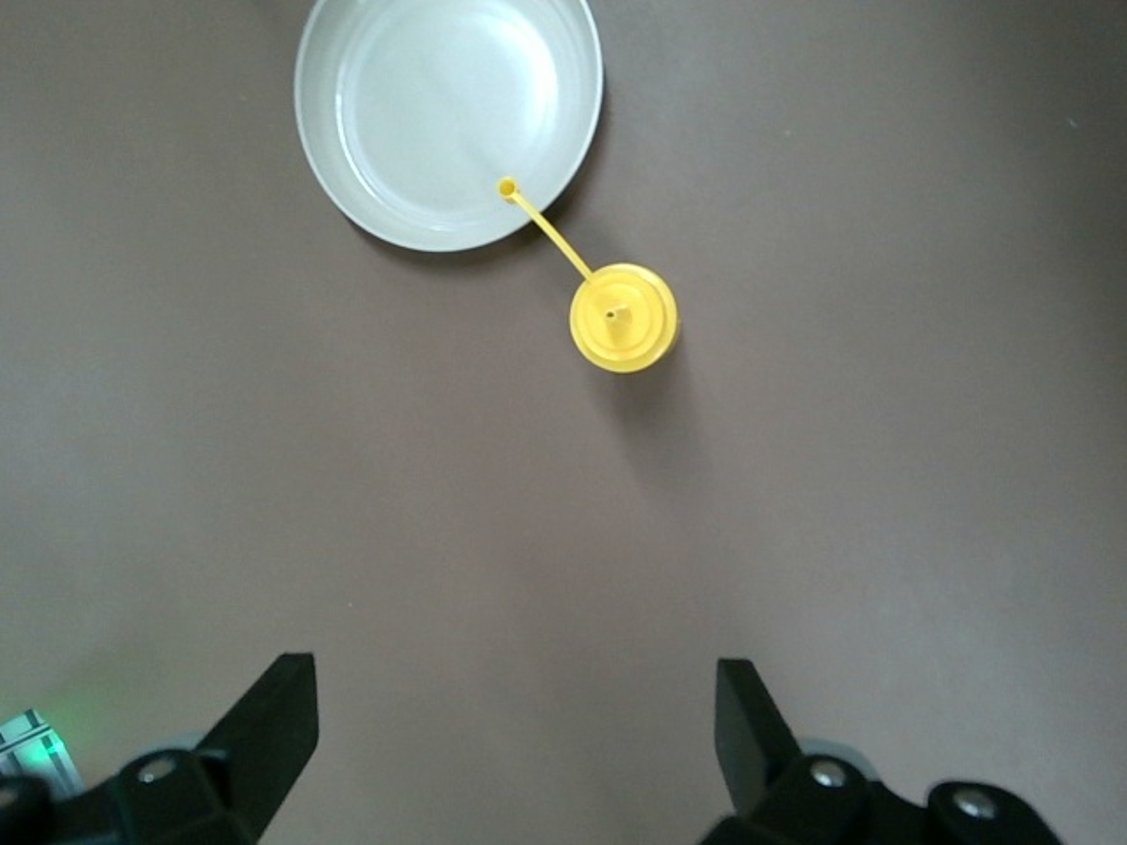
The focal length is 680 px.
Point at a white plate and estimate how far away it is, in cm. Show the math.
Position in the image: (428, 101)
Opposite edges: (298, 125), (594, 125)
Span in pixels = 594 - 298 = 296 px
True span ≈ 19.4 cm
Distance = focal length × true span / span in pixels = 680 × 19.4 / 296 = 44.6 cm
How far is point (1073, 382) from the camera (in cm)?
39.8
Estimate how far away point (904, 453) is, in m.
0.417
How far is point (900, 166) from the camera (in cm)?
40.3
